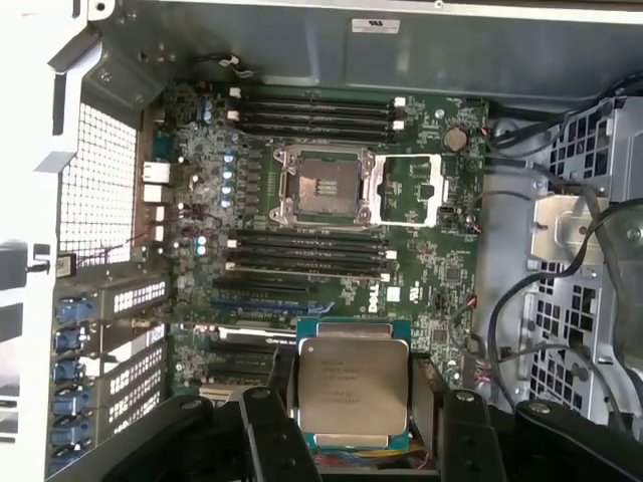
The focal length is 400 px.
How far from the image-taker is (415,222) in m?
0.369

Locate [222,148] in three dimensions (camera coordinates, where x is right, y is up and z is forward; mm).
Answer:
(-93, 91, 371)

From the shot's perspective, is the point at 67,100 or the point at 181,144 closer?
the point at 67,100

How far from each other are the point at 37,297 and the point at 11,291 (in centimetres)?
22.6

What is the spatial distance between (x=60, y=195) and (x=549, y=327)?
0.391m

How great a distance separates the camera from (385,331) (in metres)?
0.157

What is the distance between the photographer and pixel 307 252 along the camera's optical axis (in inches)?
14.59

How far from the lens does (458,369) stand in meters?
0.373

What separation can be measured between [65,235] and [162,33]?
6.13 inches

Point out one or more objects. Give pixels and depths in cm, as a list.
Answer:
- cpu [352,390]: 15.5 cm

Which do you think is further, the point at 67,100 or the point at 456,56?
the point at 456,56

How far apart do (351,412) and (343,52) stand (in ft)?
0.825

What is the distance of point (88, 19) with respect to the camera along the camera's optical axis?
222mm

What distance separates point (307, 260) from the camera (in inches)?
14.56

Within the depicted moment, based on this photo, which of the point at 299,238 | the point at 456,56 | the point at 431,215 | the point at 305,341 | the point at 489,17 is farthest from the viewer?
the point at 299,238

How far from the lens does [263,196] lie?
0.371 m

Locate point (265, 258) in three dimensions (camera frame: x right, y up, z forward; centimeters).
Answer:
(-5.2, -1.2, 36.8)

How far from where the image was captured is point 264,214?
0.372m
